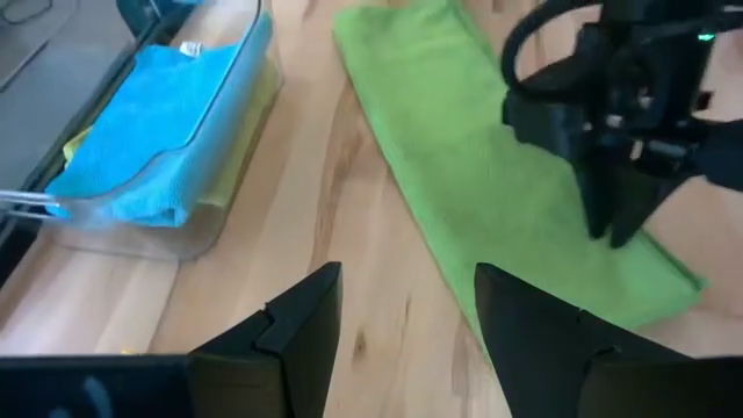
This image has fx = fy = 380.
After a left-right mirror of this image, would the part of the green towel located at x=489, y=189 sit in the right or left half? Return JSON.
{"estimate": "left"}
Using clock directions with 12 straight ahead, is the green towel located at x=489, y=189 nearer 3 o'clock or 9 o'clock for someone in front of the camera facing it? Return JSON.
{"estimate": "9 o'clock"}
